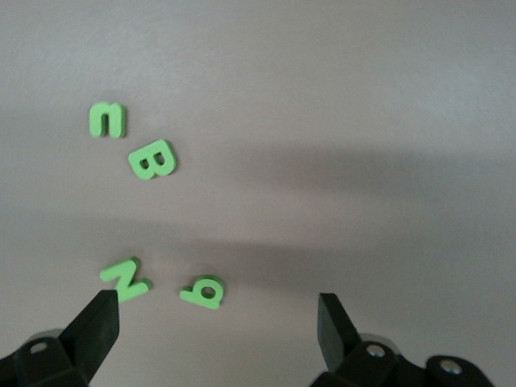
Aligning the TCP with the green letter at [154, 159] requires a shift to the left.
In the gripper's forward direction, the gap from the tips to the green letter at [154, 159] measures 90 millimetres.
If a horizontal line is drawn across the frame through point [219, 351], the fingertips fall above it.
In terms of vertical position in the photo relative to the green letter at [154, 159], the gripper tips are further down.
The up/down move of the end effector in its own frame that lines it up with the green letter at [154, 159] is 70 millimetres up.
